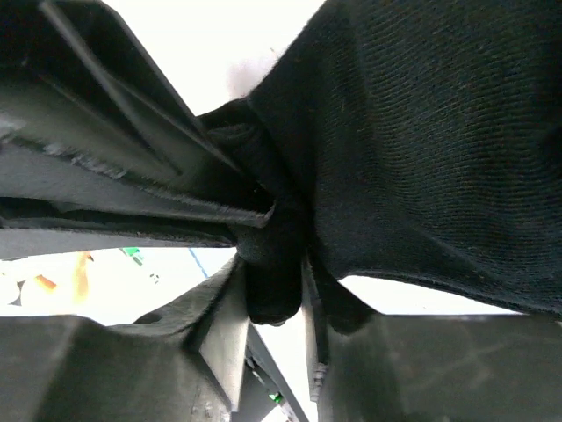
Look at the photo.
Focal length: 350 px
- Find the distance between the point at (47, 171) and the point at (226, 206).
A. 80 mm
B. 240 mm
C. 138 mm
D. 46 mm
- D
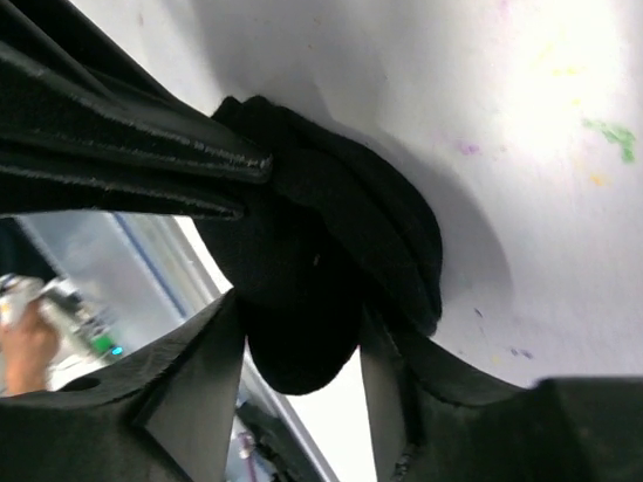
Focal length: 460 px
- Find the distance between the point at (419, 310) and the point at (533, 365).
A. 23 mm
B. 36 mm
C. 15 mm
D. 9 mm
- B
